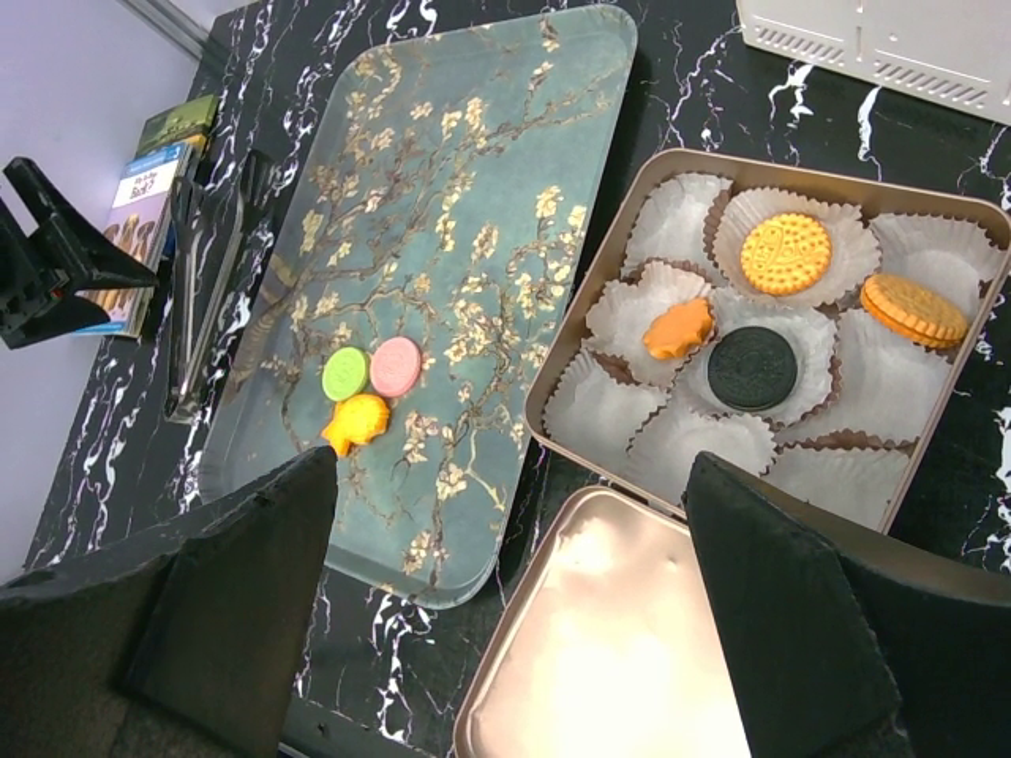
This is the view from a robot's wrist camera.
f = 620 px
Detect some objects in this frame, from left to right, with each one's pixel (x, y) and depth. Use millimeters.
1. book: [191, 122], 720 mm
2. black tongs: [198, 215], 661 mm
3. green round candy: [346, 371], 478 mm
4. pink round candy: [395, 367], 458 mm
5. white paper baking cup: [590, 414], 357 mm
6. beige rectangular tray: [607, 641], 344 mm
7. white paper baking cup: [618, 322], 364 mm
8. white paper baking cup: [662, 455], 334 mm
9. white paper baking cup: [668, 226], 369 mm
10. orange fish cracker: [683, 327], 345 mm
11. black sandwich cookie: [751, 368], 335 mm
12. yellow round cookie: [784, 255], 342 mm
13. white paper baking cup: [811, 335], 321 mm
14. white paper baking cup: [856, 250], 319 mm
15. white paper baking cup: [858, 485], 284 mm
16. beige rectangular tray: [875, 198], 304 mm
17. white paper baking cup: [891, 386], 290 mm
18. yellow round cookie: [905, 307], 285 mm
19. white paper baking cup: [951, 258], 292 mm

